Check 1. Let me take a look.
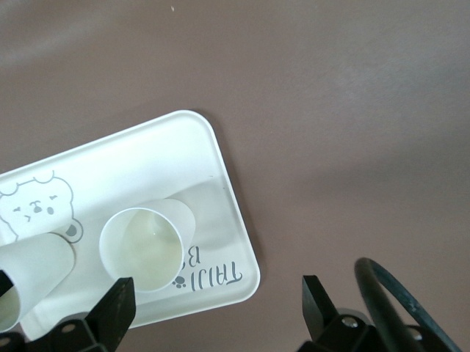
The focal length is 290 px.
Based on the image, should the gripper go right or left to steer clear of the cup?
right
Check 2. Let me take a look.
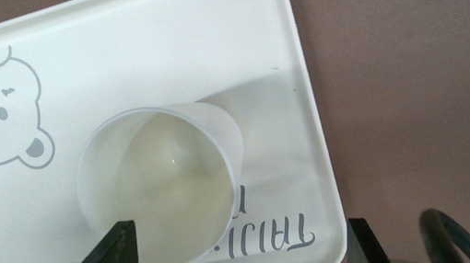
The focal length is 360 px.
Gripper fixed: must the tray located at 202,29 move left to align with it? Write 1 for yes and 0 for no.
0
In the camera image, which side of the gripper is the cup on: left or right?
left
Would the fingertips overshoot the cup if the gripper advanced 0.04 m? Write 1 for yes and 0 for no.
0
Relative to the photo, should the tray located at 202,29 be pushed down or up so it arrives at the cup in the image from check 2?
down
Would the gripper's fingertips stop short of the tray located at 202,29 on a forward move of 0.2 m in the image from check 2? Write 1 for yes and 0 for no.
0
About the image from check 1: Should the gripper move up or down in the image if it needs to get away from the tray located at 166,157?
down
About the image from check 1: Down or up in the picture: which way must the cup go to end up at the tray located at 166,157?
up
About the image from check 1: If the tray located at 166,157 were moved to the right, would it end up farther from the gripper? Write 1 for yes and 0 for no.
0
